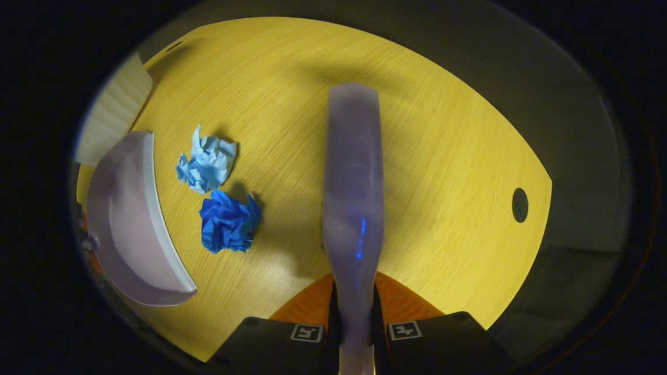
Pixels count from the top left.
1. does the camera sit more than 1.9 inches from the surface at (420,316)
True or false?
true
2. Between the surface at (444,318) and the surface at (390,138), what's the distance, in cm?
17.2
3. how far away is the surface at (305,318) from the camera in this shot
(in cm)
7.3
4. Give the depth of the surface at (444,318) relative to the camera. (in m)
0.055
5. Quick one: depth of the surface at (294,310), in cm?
7.9
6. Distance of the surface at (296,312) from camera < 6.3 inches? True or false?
true
